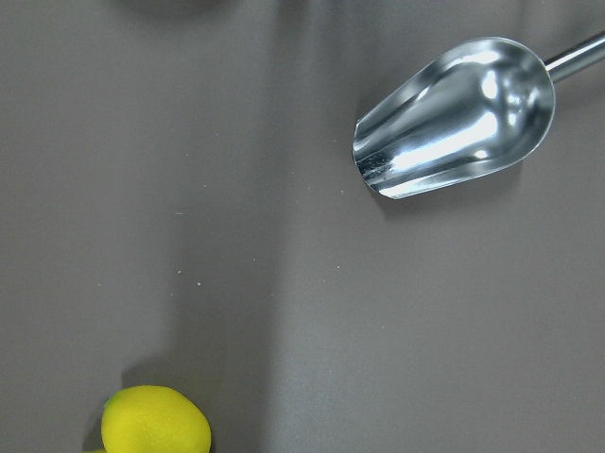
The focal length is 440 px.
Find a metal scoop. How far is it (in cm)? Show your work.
Pixel: (455, 117)
Opposite edges: (461, 43), (503, 168)
Size in the image = √((503 - 461)² + (168 - 43)²) = 132 px
Physical size ≈ 9.7 cm
Depth = focal length · physical size / size in the image = 440 · 9.7 / 132 = 32.3 cm
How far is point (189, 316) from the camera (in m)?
0.369
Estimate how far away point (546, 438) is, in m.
0.354
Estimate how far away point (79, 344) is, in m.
0.374
